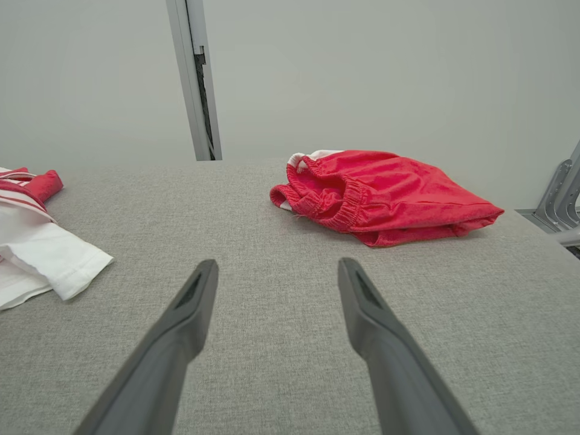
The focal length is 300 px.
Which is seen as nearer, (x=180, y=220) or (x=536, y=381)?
(x=536, y=381)

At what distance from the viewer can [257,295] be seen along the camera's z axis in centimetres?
21.8

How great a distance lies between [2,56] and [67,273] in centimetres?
50.3

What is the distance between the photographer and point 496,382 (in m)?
0.18

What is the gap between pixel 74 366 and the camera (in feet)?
0.56

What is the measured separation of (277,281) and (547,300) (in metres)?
0.21

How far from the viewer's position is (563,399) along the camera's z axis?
6.91 inches

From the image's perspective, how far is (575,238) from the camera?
808mm

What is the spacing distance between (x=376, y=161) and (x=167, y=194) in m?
0.24

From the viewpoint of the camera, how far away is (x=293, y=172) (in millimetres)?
309

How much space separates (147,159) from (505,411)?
62.6 centimetres

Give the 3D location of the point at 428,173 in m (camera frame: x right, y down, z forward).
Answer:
(0.150, -0.048, 0.328)

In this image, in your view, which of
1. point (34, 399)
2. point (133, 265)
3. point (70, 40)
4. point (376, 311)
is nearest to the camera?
point (376, 311)

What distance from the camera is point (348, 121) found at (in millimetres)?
606

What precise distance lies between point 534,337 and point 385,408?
0.21 metres

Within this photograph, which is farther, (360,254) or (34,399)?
(360,254)

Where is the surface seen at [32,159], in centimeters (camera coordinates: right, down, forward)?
(-50.6, -11.5, 54.1)

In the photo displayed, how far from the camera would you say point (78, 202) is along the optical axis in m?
0.30

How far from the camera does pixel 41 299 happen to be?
20.3 centimetres

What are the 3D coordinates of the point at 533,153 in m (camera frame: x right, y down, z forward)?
(0.602, -0.160, 0.746)

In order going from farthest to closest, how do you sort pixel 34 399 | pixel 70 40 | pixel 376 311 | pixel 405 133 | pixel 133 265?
pixel 405 133
pixel 70 40
pixel 133 265
pixel 34 399
pixel 376 311

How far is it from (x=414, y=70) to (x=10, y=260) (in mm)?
665

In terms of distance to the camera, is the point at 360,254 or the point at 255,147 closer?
the point at 360,254
